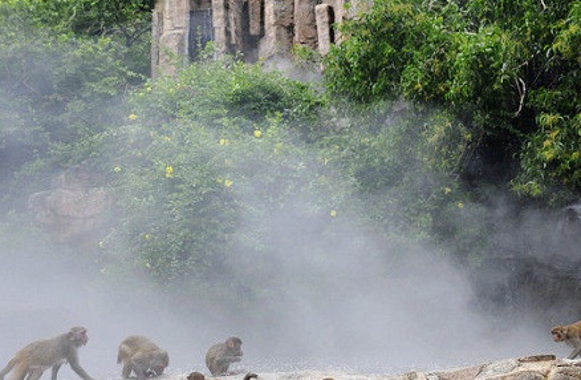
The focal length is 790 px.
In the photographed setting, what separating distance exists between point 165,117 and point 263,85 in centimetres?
225

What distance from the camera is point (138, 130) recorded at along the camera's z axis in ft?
53.5

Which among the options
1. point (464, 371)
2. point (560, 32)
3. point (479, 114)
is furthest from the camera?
point (479, 114)

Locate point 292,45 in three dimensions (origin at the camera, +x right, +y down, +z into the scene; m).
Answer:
(0.05, -3.80, 20.86)

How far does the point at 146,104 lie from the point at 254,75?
2.45m

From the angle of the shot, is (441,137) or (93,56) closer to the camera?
(441,137)

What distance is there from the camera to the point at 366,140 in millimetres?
14241

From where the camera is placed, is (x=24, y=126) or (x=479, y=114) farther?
(x=24, y=126)

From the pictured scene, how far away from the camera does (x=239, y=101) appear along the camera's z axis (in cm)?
1699

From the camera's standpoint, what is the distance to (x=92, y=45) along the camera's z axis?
69.5 ft

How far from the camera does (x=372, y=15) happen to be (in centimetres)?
1334

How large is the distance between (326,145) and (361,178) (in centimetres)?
129

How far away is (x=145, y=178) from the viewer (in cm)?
1465

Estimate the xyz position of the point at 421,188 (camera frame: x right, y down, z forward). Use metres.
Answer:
(2.27, -0.04, 13.89)

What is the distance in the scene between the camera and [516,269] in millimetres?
13891

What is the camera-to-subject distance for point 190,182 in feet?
46.5

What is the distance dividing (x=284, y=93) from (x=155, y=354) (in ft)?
31.7

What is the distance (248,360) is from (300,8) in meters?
10.5

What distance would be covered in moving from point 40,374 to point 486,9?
8.15m

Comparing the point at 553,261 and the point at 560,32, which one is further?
the point at 553,261

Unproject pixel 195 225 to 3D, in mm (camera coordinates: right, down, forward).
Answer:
(-1680, 621, 14040)

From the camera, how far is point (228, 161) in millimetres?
14343

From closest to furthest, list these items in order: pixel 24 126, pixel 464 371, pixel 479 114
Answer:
pixel 464 371 → pixel 479 114 → pixel 24 126
